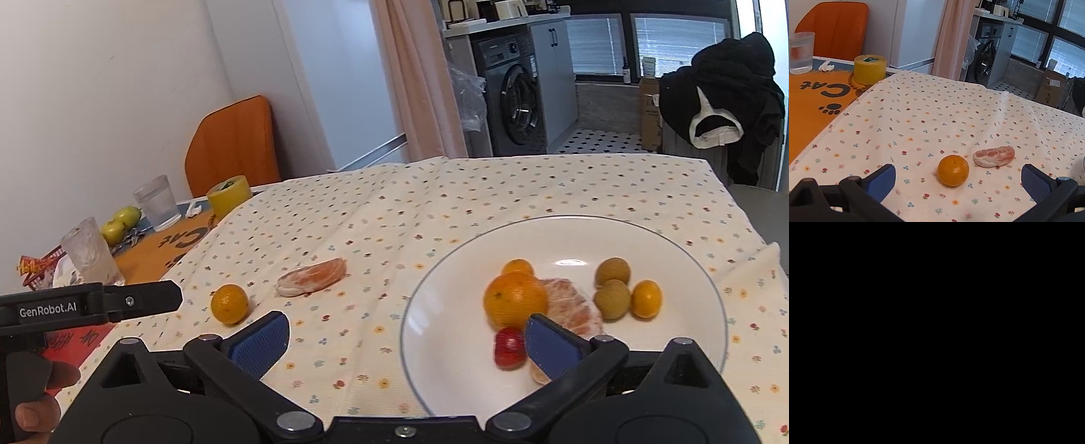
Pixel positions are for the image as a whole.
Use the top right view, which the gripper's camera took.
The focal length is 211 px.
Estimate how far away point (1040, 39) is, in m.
2.579
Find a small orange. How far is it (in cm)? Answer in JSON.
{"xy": [953, 170], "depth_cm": 24.3}
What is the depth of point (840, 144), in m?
0.261
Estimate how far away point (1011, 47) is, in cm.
259.8
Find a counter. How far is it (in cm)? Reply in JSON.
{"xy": [916, 120], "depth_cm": 36.2}
